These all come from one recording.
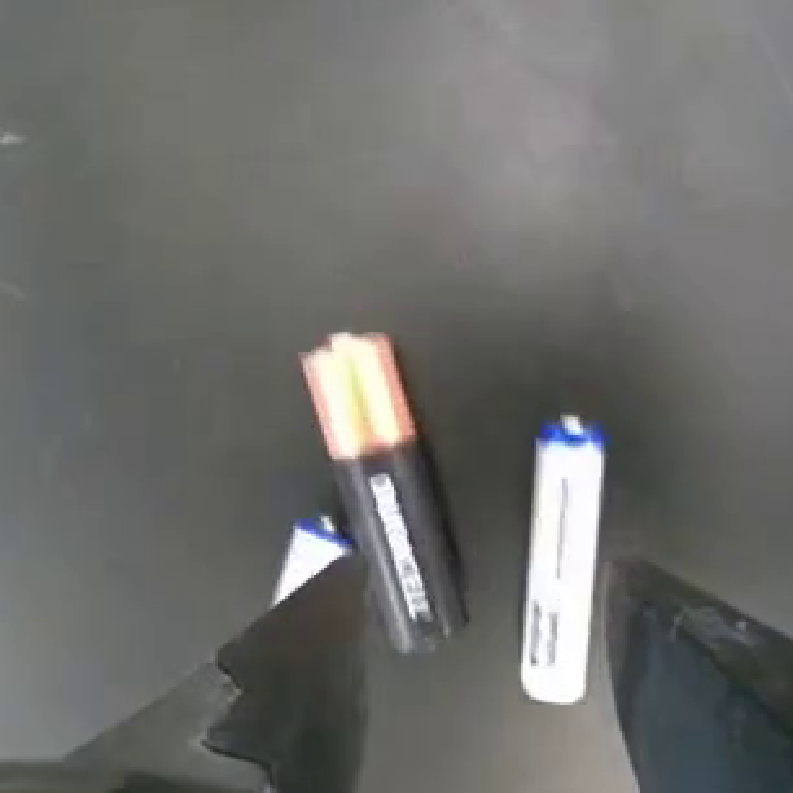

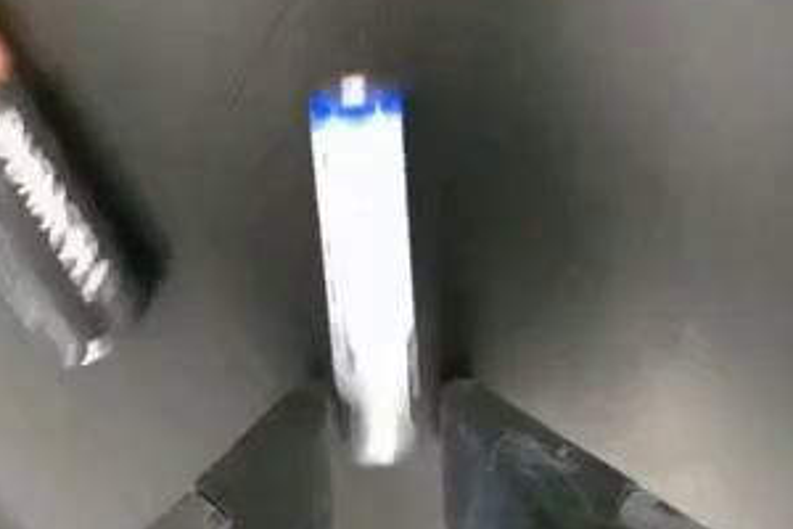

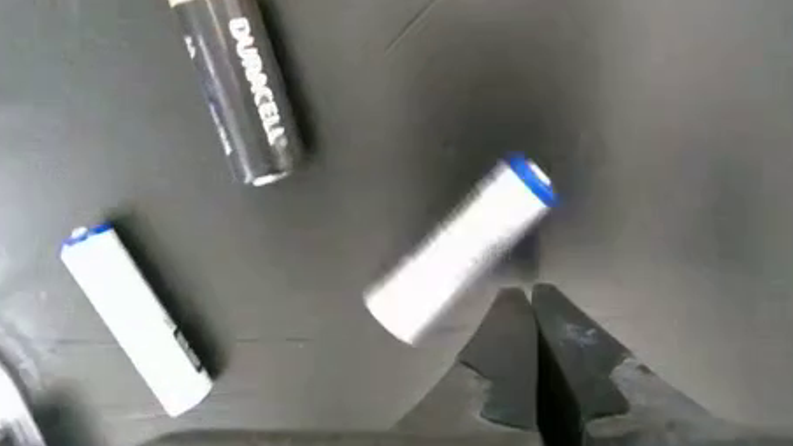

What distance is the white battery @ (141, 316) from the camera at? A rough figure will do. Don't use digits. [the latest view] One hundred sixteen millimetres.
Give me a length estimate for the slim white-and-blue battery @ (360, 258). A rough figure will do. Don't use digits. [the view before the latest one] Forty-eight millimetres.
